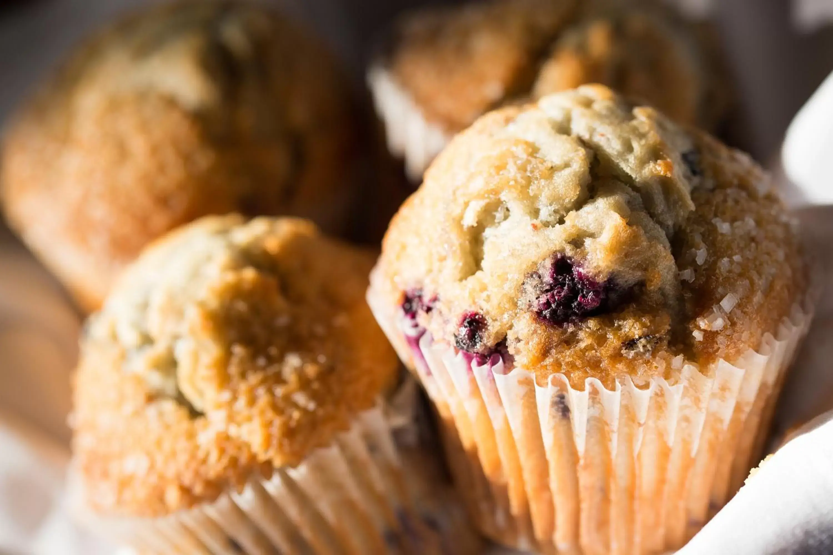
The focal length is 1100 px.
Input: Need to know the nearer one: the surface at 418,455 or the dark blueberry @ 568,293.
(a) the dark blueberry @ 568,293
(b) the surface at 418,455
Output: (a) the dark blueberry @ 568,293
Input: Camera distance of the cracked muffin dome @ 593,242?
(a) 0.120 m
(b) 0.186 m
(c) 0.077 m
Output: (b) 0.186 m
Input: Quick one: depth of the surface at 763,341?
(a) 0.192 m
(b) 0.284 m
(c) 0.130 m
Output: (a) 0.192 m
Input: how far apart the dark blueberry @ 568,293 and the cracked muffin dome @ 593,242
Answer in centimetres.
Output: 1.0 cm
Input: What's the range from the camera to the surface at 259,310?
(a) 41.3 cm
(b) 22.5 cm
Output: (b) 22.5 cm
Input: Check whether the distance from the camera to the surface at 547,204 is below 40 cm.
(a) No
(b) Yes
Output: (b) Yes
